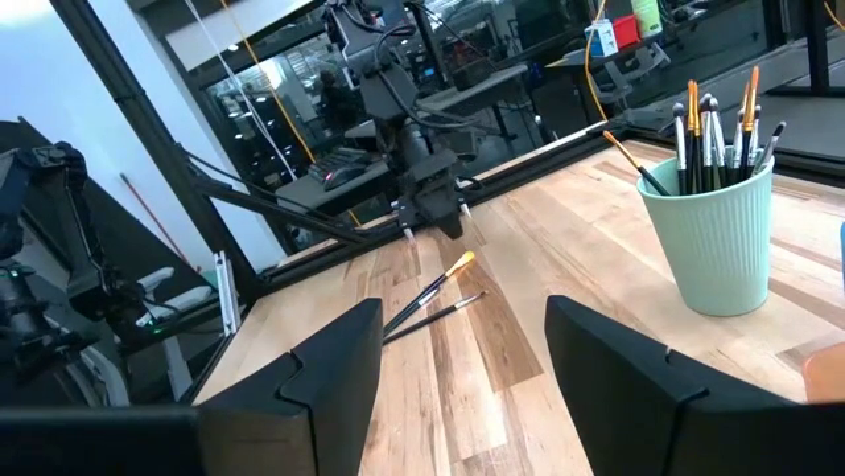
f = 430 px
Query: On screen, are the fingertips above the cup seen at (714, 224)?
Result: No.
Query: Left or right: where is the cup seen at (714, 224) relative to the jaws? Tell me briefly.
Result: For the cup seen at (714, 224), it's right.
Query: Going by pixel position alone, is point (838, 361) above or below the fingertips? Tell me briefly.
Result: In the shot, point (838, 361) is below the fingertips.
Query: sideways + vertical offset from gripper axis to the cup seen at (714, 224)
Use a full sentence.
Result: It's 17.1 centimetres to the right and 3.3 centimetres down in the gripper's frame.
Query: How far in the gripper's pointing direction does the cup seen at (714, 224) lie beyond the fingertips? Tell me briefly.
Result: That'd be 16.8 centimetres.
